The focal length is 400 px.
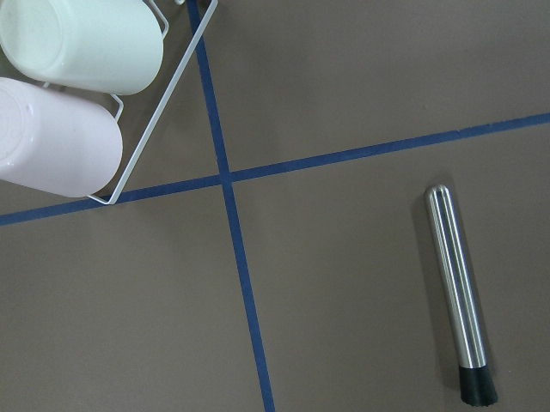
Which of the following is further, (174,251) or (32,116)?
(174,251)

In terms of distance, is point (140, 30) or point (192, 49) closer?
point (140, 30)

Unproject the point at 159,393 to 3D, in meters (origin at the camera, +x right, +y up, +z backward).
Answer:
(-0.112, -0.179, -0.385)

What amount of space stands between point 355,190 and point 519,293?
7.62 inches

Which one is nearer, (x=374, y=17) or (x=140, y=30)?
(x=140, y=30)

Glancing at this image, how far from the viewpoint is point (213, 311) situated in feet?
1.27

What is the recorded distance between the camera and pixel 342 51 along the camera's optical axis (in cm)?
38.9

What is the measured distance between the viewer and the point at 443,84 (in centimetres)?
39.3

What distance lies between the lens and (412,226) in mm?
393

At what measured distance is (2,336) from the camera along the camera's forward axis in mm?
380

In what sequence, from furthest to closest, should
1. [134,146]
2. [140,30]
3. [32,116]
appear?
[134,146] > [140,30] > [32,116]

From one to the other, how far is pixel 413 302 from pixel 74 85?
1.130 feet

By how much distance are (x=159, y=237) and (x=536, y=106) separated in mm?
393

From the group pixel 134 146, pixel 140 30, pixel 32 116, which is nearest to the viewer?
pixel 32 116

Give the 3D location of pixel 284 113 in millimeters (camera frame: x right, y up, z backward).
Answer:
(9, 92, -388)

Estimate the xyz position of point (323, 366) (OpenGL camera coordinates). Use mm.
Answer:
(47, -154, -390)

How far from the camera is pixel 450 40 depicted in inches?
15.45

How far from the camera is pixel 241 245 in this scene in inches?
15.25

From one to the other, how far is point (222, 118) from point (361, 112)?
135 mm

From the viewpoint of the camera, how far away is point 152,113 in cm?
38.3

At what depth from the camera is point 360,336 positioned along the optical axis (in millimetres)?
391

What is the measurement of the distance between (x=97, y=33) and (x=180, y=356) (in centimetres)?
28.8

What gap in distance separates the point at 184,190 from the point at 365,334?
22.6cm
